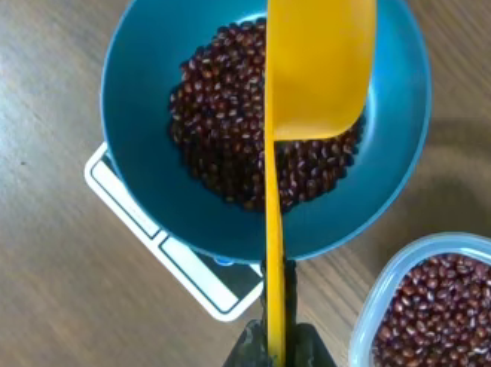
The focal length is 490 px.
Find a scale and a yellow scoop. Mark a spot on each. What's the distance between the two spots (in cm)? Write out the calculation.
Scale: at (223, 283), depth ≈ 33.0 cm
Yellow scoop: at (323, 2), depth ≈ 12.5 cm
Gap across the image ≈ 13.1 cm
Depth gap = 33.0 - 12.5 = 20.5 cm
Distance = √(gap across the image² + depth gap²) = √(13.1² + 20.5²) = 24.3 cm
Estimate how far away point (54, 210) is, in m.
0.365
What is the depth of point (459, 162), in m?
0.326
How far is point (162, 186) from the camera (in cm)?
27.6
